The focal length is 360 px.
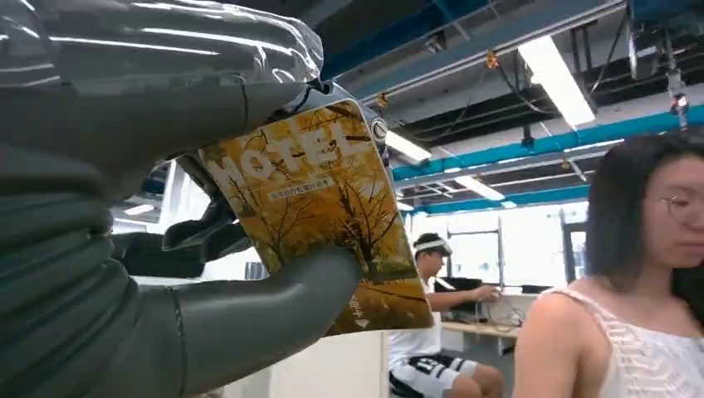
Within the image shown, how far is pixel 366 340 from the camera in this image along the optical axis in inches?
19.95

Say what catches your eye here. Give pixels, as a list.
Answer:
- card [320,211]
